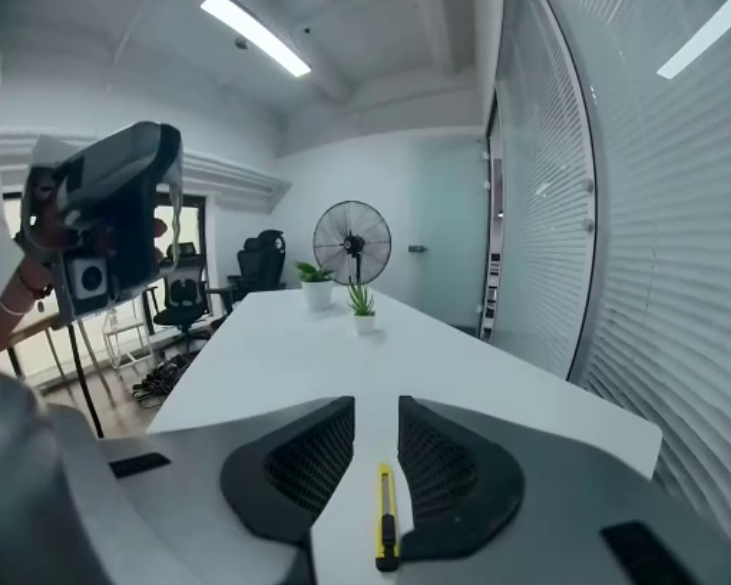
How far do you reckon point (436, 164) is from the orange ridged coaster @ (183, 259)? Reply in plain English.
I don't see the orange ridged coaster anywhere in the frame.

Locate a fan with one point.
(350, 243)

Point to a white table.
(306, 354)

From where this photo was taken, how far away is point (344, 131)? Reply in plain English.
The camera is 2.49 meters from point (344, 131).

